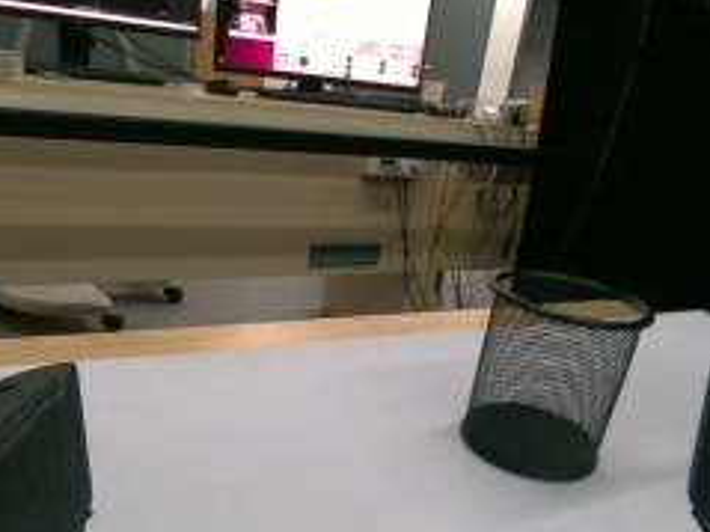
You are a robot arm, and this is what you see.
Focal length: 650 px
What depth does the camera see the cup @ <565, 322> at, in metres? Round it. Roughly 0.33 metres
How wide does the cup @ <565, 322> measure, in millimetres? Roughly 76 millimetres
